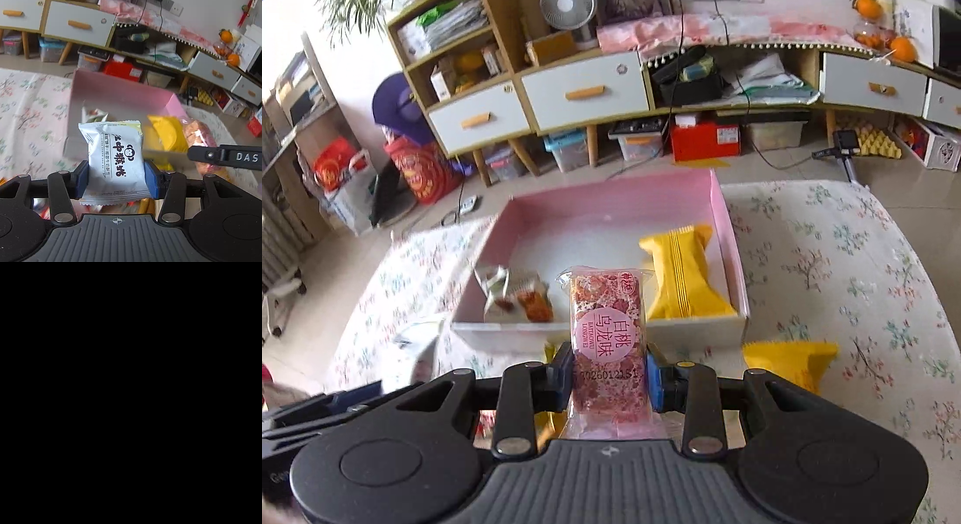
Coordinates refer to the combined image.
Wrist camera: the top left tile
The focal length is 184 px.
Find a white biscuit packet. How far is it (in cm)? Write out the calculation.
Location: (115, 154)
Opposite edges: (109, 122), (115, 204)
Apparent size = √((115 − 109)² + (204 − 122)²) = 82 px
True size ≈ 6.6 cm
Distance from the camera = focal length × true size / apparent size = 184 × 6.6 / 82 = 14.8 cm
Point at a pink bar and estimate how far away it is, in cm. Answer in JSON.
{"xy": [199, 136], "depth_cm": 20.4}
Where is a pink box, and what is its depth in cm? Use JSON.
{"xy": [118, 92], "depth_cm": 41.3}
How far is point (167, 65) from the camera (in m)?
1.041
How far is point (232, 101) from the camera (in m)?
1.303
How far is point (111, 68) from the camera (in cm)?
107.1
